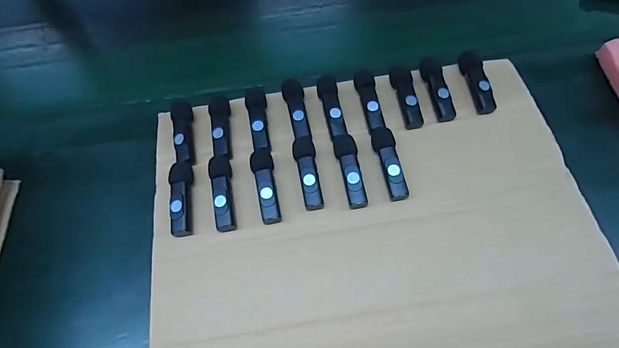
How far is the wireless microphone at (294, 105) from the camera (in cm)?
35.4
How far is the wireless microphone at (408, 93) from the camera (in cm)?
35.5
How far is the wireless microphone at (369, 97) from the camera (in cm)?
35.4
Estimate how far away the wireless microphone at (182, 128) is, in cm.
35.1
